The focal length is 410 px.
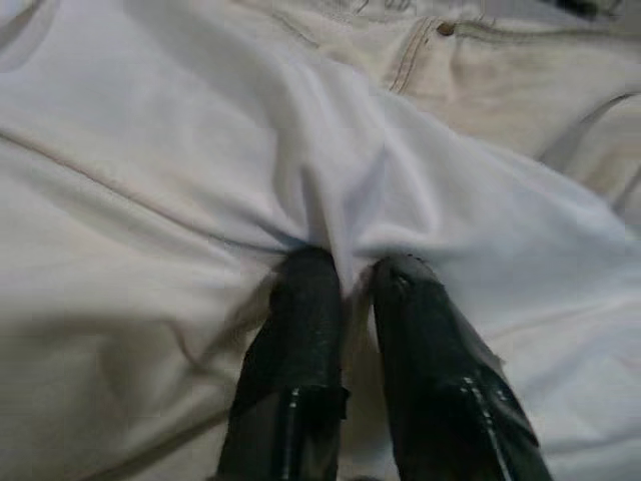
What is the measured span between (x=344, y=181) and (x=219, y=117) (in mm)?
43

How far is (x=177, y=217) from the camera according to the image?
95mm

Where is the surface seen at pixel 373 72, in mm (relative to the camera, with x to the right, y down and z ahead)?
(27, -92, 222)

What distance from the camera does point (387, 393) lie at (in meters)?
0.07

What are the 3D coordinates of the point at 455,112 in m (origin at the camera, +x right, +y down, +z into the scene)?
(0.061, -0.060, 0.190)

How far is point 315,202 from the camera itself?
98 mm

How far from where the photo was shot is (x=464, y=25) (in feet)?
0.75

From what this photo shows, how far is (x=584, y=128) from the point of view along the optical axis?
0.17 meters

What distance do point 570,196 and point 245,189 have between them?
0.09m

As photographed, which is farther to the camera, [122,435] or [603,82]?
[603,82]

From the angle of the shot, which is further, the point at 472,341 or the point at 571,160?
the point at 571,160

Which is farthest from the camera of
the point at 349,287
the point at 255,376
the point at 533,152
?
the point at 533,152

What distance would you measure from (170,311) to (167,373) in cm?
1.3

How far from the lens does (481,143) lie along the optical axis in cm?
12.4

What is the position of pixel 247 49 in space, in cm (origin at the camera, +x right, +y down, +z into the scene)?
(-2.3, -5.7, 12.1)

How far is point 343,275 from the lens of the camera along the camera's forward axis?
95 mm

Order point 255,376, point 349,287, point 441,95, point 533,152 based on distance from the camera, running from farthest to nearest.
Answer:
point 441,95 > point 533,152 > point 349,287 > point 255,376

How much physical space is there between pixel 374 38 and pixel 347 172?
17.6cm

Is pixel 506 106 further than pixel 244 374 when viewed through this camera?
Yes

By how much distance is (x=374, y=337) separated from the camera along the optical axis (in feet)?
0.31

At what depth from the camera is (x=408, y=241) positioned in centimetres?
10.3

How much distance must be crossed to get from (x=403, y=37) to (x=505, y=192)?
6.47 inches

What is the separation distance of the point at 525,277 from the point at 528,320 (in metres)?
0.01
